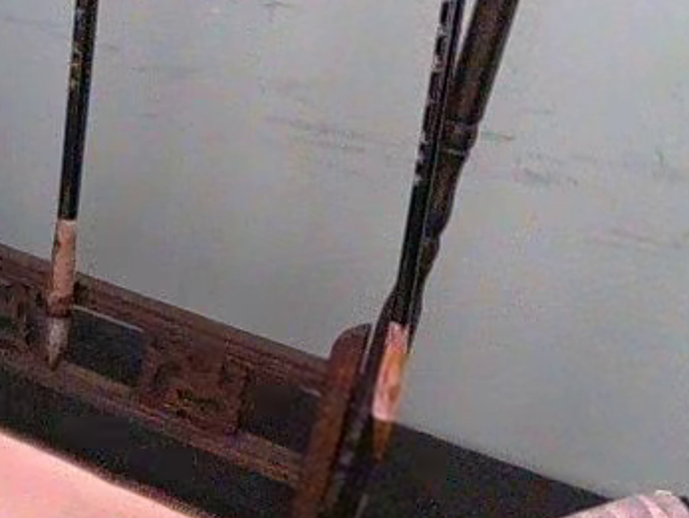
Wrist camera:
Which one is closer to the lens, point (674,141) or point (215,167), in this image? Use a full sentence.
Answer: Depth-wise, of point (674,141) and point (215,167), the nearer is point (674,141).
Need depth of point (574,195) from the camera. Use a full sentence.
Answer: The distance between the lens and point (574,195) is 0.418 m.
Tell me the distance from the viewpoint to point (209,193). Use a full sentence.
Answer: The estimated depth of point (209,193) from the camera is 0.480 m.
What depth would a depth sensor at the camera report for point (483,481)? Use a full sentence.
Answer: In this image, the depth of point (483,481) is roughly 0.438 m.
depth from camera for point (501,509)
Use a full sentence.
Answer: The image puts point (501,509) at a depth of 0.418 m.
